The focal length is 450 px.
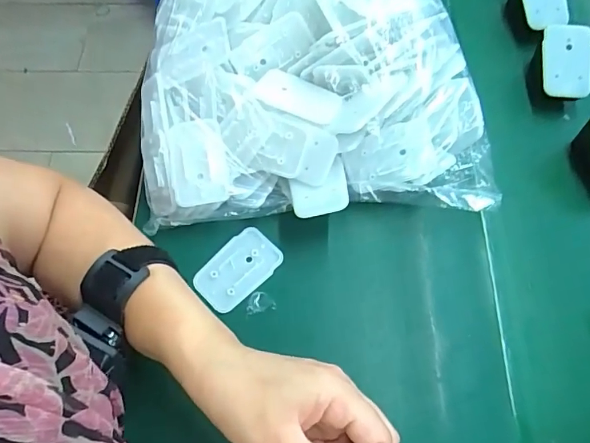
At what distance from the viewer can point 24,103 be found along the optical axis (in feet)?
4.282

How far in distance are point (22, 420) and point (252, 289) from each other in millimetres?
207

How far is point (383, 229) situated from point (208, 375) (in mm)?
187

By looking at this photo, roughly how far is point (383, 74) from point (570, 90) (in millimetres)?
179

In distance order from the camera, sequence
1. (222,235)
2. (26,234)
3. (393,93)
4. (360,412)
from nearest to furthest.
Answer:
(360,412) → (26,234) → (393,93) → (222,235)

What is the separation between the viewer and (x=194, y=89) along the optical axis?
36.8 centimetres

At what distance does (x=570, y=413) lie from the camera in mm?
324

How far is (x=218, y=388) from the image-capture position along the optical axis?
0.768 ft

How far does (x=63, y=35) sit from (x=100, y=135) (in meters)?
0.423

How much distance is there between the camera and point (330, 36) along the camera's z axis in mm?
336

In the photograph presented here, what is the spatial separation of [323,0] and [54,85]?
122.2 cm

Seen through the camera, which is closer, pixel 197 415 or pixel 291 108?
pixel 197 415

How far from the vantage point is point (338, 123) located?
13.51 inches

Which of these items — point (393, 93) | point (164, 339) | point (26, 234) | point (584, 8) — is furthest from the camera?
point (584, 8)

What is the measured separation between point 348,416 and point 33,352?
0.151 m

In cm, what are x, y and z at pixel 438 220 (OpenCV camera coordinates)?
(11.2, -0.1, 35.5)

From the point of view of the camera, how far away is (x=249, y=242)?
0.377m

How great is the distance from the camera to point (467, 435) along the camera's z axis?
32.3 cm

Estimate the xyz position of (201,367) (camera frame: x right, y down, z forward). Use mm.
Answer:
(-50, 78, 242)

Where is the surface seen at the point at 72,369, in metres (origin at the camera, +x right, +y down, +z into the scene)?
(-0.105, 0.070, 0.213)

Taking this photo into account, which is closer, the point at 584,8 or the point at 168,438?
the point at 168,438

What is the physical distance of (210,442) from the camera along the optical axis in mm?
303

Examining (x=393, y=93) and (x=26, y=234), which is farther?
(x=393, y=93)
